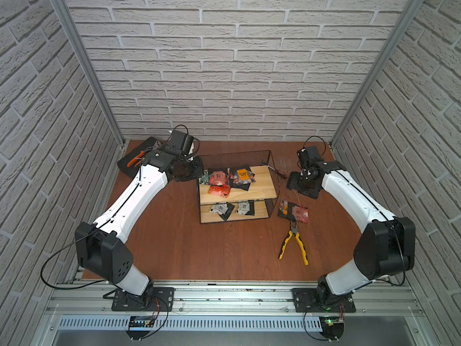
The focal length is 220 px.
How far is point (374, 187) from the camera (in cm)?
94.9
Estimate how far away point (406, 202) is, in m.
0.789
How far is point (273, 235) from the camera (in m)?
0.904
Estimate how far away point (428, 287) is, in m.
0.717
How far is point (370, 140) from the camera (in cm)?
98.1
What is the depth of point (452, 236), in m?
0.637
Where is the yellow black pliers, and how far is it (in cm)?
(293, 224), 92.3 cm
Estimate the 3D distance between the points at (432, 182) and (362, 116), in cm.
44.2
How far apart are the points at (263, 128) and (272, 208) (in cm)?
48.6
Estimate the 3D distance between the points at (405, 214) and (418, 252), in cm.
12.6
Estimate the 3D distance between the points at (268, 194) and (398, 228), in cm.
40.6
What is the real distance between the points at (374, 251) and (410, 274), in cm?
53.5
